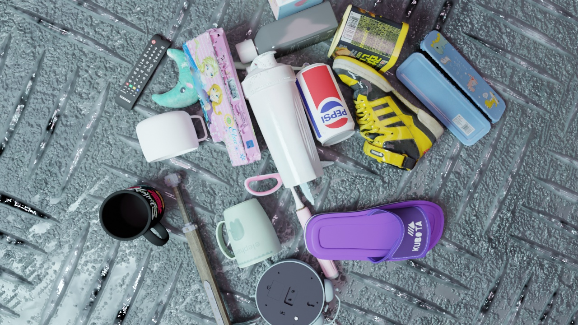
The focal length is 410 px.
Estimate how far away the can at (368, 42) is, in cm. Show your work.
Opposite edges: (336, 29), (400, 51)
Real size across the line of sight ≈ 11.6 cm
Apparent size = √((400 - 336)² + (51 - 29)²) = 68 px
Depth = focal length × real size / apparent size = 410 × 11.6 / 68 = 69.9 cm
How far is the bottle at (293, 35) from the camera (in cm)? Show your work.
Opposite edges: (238, 55), (335, 16)
Real size across the line of sight ≈ 18.2 cm
Apparent size = √((335 - 238)² + (55 - 16)²) = 105 px
Depth = focal length × real size / apparent size = 410 × 18.2 / 105 = 71.1 cm
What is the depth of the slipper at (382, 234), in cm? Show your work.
Opposite edges: (305, 241), (444, 222)
Real size across the line of sight ≈ 24.9 cm
Apparent size = √((444 - 305)² + (241 - 222)²) = 140 px
Depth = focal length × real size / apparent size = 410 × 24.9 / 140 = 72.9 cm
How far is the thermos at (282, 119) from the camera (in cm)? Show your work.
Opposite edges: (260, 54), (302, 183)
Real size across the line of sight ≈ 23.1 cm
Apparent size = √((302 - 260)² + (183 - 54)²) = 136 px
Depth = focal length × real size / apparent size = 410 × 23.1 / 136 = 69.6 cm
